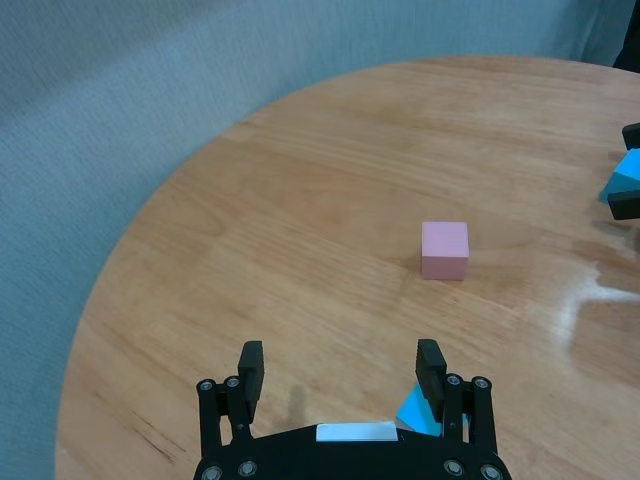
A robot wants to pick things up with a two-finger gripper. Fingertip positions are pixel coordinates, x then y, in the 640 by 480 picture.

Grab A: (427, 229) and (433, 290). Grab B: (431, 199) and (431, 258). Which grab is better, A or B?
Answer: A

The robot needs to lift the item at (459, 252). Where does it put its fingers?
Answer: [[406, 256], [481, 259]]

